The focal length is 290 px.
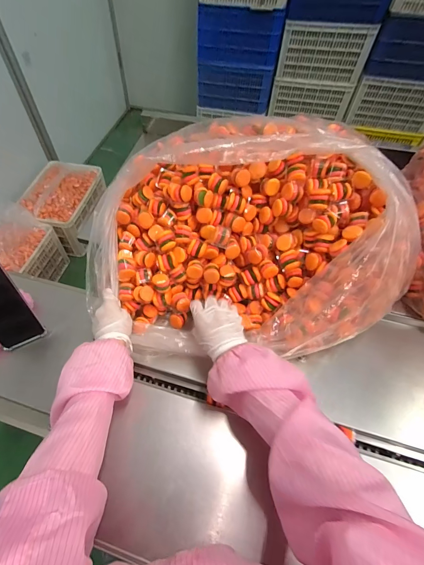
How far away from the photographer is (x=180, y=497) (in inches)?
15.72

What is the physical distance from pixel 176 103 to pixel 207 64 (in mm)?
522

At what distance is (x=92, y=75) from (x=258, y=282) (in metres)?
2.13

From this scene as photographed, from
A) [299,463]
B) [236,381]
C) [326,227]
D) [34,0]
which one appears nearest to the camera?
[299,463]

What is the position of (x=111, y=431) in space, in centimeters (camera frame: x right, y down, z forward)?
(-17.0, 25.0, 44.0)

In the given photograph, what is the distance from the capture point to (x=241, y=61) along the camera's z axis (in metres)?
1.89

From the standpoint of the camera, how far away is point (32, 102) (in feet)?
5.21

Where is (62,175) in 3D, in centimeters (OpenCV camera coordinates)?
(-85.9, -59.4, 161.6)

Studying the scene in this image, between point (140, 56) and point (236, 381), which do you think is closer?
point (236, 381)

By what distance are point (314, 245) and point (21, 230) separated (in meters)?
1.36

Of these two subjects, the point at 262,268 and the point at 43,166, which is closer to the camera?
the point at 262,268

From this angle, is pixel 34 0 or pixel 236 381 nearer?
pixel 236 381

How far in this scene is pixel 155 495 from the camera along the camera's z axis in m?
0.40

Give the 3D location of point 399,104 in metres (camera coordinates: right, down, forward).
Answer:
(1.028, -0.979, 1.871)

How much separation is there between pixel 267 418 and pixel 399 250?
0.34 meters

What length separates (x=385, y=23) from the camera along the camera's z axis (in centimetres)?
165.6

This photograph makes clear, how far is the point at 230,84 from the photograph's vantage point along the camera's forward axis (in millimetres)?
1978

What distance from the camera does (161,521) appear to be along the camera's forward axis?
38.0 centimetres

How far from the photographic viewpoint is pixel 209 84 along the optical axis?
79.19 inches

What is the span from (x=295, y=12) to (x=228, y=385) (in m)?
2.02

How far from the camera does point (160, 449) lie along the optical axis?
43.7 cm

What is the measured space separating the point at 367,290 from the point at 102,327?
434mm

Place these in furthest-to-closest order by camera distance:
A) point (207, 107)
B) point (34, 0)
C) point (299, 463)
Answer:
point (207, 107)
point (34, 0)
point (299, 463)
